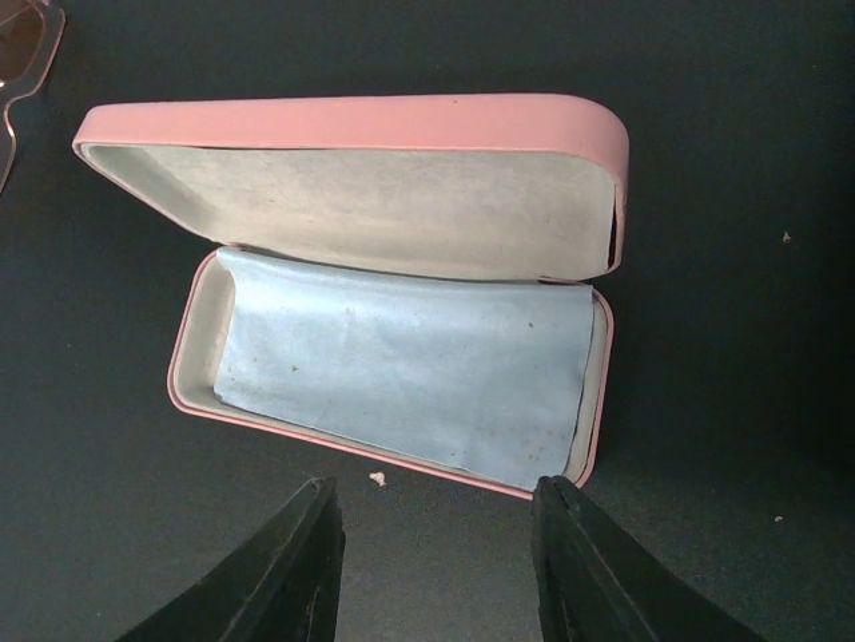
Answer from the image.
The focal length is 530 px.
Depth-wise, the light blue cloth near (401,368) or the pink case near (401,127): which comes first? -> The pink case.
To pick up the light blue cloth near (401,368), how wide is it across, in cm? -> 6.2 cm.
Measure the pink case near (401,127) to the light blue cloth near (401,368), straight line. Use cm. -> 9.5 cm.
